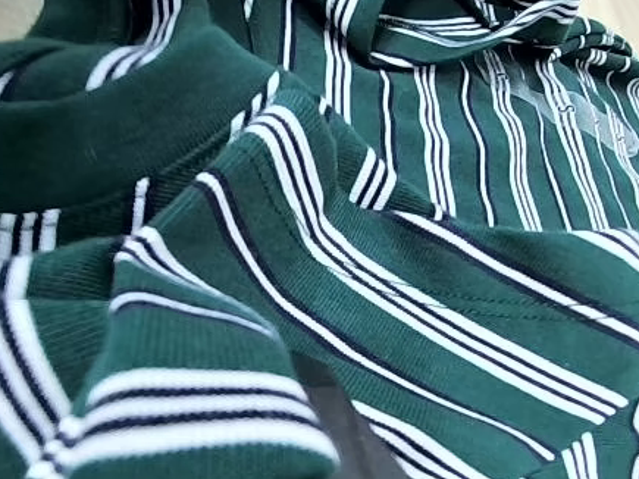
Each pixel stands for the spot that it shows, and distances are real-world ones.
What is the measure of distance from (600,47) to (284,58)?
18.5 cm

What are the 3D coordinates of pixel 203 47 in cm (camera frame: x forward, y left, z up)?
(12.6, 3.1, 5.0)

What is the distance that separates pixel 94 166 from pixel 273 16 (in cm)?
10.8

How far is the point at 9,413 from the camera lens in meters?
0.074

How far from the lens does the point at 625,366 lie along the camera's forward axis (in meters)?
0.130

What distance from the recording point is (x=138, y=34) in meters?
0.144

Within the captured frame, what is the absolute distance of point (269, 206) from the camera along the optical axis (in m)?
0.112

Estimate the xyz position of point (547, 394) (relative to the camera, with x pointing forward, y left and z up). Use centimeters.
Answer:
(12.3, -6.3, -4.3)

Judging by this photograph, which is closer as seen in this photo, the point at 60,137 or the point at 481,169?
the point at 60,137

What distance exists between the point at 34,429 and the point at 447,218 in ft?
0.385

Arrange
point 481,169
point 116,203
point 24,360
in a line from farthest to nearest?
point 481,169 > point 116,203 > point 24,360

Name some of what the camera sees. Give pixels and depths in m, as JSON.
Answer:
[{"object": "collar", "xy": [35, 138], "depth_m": 0.102}]

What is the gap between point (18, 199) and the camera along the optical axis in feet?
0.330

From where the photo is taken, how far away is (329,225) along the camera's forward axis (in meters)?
0.122

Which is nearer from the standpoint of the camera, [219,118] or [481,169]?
[219,118]

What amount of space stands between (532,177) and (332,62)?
94 mm

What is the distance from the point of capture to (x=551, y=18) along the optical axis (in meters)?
0.246

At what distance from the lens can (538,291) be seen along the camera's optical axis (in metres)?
0.129
